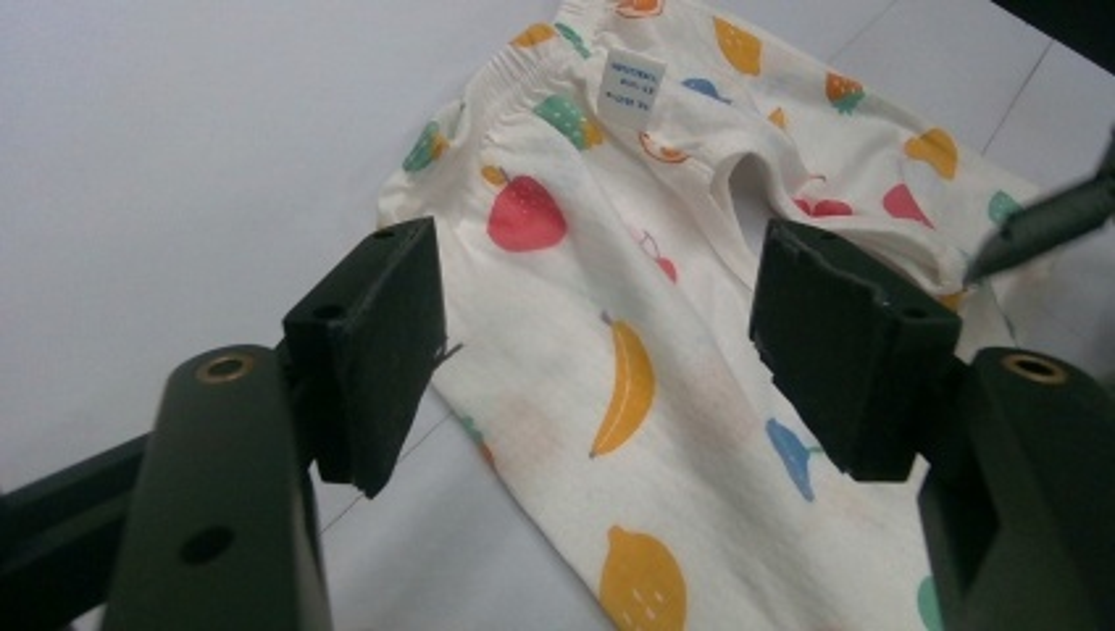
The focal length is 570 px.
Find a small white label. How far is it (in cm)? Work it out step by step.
Position in the image: (632, 72)
Opposite edges: (617, 121), (638, 56)
Size in pixels = sqrt((638 - 617)^2 + (121 - 56)^2) = 68 px
Actual size ≈ 2.5 cm
Distance from the camera = focal length * actual size / size in pixels = 570 * 2.5 / 68 = 21.0 cm
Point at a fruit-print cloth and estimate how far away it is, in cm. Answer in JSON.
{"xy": [648, 445], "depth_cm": 17.7}
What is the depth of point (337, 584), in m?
0.139
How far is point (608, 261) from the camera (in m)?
0.204
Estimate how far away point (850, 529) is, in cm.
18.0
